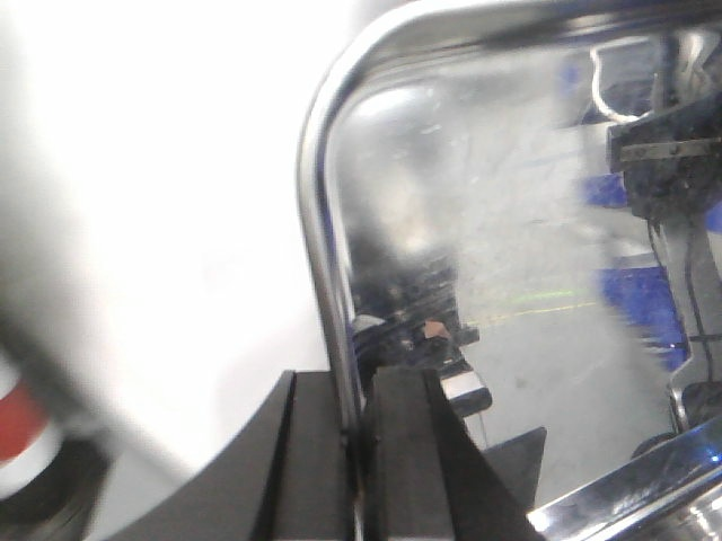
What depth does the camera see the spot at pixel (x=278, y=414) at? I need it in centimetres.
I'd estimate 10.0 cm.
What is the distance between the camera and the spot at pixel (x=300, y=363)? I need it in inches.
Around 7.9 in.
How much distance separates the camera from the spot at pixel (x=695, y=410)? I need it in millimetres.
Approximately 220 mm.
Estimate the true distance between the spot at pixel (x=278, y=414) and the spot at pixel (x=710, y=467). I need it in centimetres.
About 20.7 cm, straight-line.
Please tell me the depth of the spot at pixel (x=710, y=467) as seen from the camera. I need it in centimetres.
I'd estimate 22.1 cm.
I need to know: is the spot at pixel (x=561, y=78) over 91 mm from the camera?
Yes.
